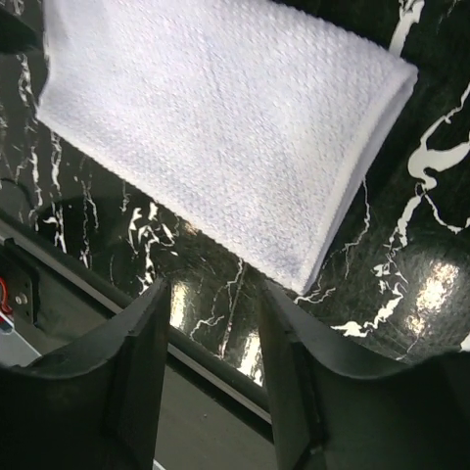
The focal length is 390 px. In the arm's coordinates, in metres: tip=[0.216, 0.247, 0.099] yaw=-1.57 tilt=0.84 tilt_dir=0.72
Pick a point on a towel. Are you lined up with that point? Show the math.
Towel: at (249, 113)
Spot straight below the gripper: (293, 245)
Gap right in the image ≈ -0.032 m
Gap up in the image ≈ 0.068 m
Image right, in the arm's axes = (cos(yaw), sin(yaw)) = (cos(-1.57), sin(-1.57)) = (0.001, -1.000)
Image up, in the arm's axes = (-sin(yaw), cos(yaw)) = (1.000, 0.001)
Move = gap right * image right + gap up * image up = -0.032 * (0.001, -1.000) + 0.068 * (1.000, 0.001) = (0.068, 0.032) m
New position = tip + move = (0.216, 0.247) + (0.068, 0.032) = (0.284, 0.279) m
Length of the move = sqrt(0.068^2 + 0.032^2) = 0.075 m
Lined up (within 0.02 m)? 0.075 >= 0.02, so no
